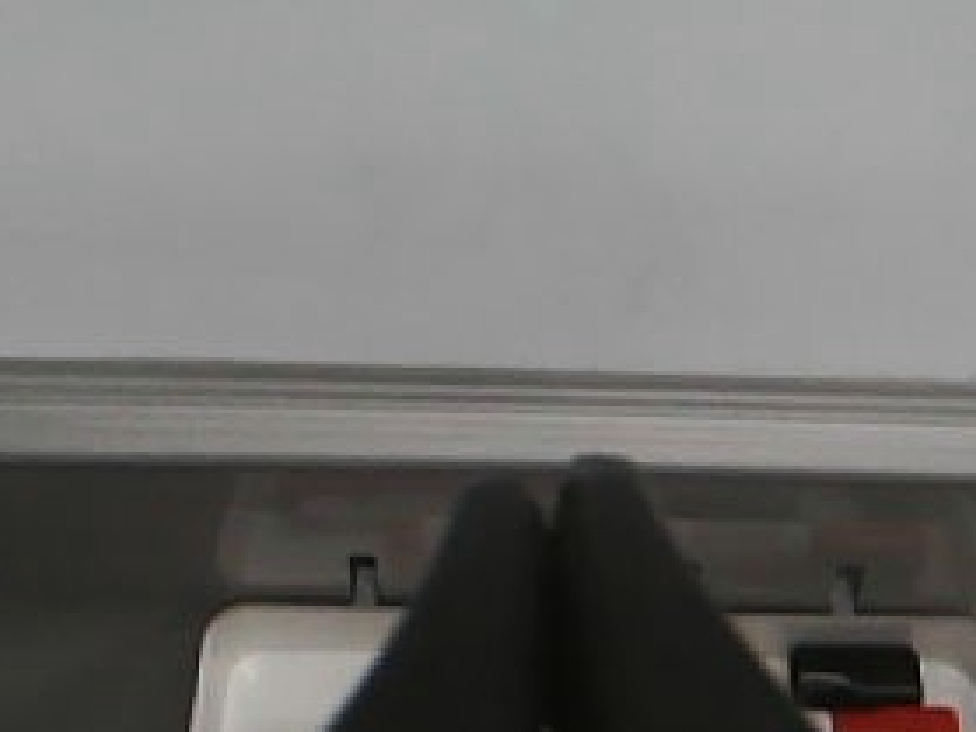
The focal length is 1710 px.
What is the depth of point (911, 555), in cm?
41.5
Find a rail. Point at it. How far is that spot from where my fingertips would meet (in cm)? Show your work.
Where the fingertips would meet: at (566, 593), depth ≈ 11.7 cm
Rail: at (543, 422), depth ≈ 30.8 cm
Ahead = object depth - fingertip depth = 30.8 - 11.7 = 19.1 cm
Right of the fingertips ≈ -0.3 cm
Down from the fingertips ≈ 2.1 cm
Total distance = √(ahead² + right² + down²) = √(19.1² + (-0.3)² + 2.1²) = 19.2 cm
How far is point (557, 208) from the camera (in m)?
0.302
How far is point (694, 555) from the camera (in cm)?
41.7
